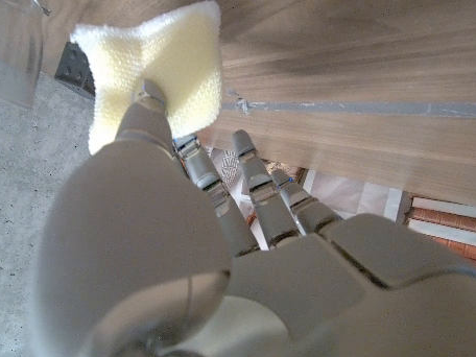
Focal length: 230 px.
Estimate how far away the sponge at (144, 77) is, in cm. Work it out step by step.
Real span ≈ 6.9 cm
Endpoints: (96, 86), (221, 63)
Span in the image = sqrt((221 - 96)^2 + (86 - 63)^2) = 127 px
Distance from the camera = focal length * real span / span in the image = 230 * 6.9 / 127 = 12.5 cm
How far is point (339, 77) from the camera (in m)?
0.18
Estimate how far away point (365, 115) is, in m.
0.21
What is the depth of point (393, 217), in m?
0.38
